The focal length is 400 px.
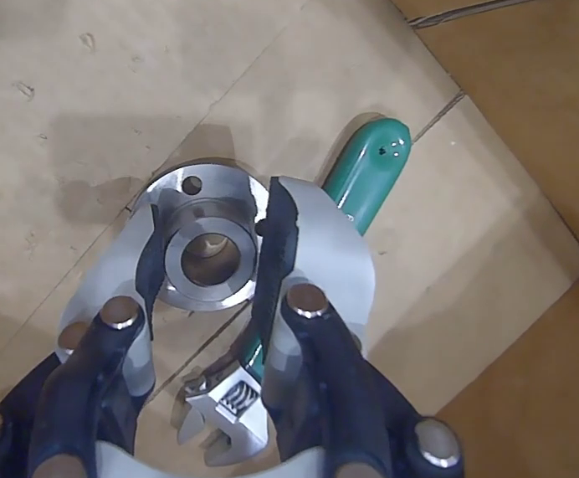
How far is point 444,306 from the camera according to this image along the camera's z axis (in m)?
0.190

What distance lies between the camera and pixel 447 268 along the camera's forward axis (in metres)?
0.182

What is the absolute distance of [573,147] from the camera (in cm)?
13.3

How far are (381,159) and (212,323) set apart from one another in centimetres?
8.9

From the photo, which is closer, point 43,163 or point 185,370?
point 43,163

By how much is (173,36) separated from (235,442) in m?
0.160

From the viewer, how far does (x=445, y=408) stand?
210mm

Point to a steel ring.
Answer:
(207, 261)

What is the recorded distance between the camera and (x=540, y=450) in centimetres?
17.2

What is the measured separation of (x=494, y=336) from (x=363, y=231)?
0.097 m

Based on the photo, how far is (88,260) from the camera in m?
0.135

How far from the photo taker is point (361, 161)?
0.144m

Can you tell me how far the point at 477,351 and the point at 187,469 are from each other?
146 mm

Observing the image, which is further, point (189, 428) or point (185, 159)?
point (189, 428)

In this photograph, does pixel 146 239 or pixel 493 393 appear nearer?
pixel 146 239

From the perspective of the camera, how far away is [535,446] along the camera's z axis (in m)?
0.174

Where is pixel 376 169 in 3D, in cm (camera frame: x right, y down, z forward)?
(2.9, -2.4, 14.7)

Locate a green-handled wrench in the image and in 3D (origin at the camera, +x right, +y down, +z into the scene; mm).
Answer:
(372, 162), at (28, -26, 146)

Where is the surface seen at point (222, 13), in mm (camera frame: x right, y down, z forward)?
(-21, -71, 121)
